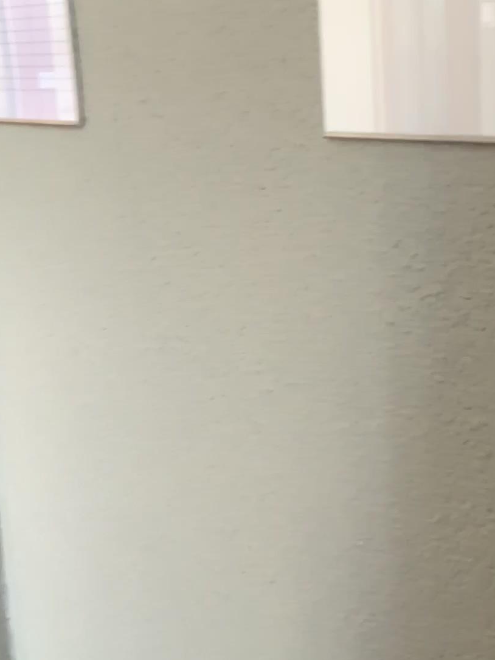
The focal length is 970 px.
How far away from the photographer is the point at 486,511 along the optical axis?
73 centimetres

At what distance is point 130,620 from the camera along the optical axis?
1.14m

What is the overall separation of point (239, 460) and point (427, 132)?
39 centimetres

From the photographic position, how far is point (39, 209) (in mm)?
1078

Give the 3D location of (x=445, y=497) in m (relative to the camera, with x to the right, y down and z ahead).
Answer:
(0.15, 0.13, 0.75)

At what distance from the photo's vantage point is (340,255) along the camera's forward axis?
77 centimetres

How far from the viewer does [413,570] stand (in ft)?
2.61

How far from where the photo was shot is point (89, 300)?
105 centimetres

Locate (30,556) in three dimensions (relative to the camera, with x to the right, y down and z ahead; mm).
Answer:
(-277, 289, 1291)

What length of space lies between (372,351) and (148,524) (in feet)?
1.33

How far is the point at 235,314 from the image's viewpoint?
0.88 metres

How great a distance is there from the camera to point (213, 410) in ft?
3.08

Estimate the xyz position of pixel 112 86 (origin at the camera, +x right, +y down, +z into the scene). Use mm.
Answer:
(-131, -236, 935)

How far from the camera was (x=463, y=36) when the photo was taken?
637mm
